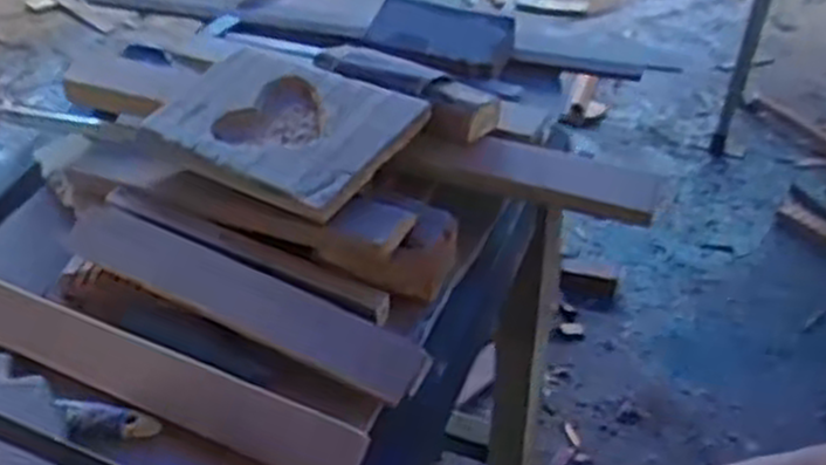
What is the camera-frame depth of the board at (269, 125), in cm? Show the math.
Opposite edges: (143, 129), (429, 110)
Actual size parallel to the image plane ≈ 24.8 cm
Size in the image = √((429 - 143)² + (129 - 110)²) = 287 px
Focal length ≈ 940 px
Depth = focal length · actual size / size in the image = 940 · 24.8 / 287 = 81.2 cm
